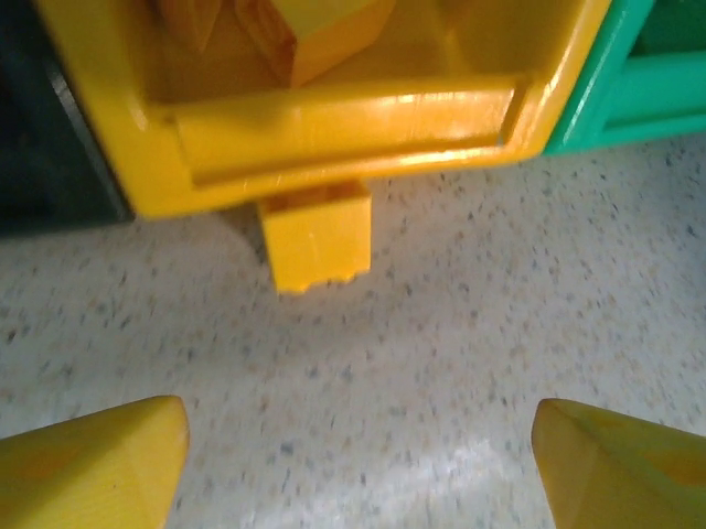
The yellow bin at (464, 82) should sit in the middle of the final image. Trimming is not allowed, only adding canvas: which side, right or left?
right

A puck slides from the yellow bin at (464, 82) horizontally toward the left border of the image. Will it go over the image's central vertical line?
yes

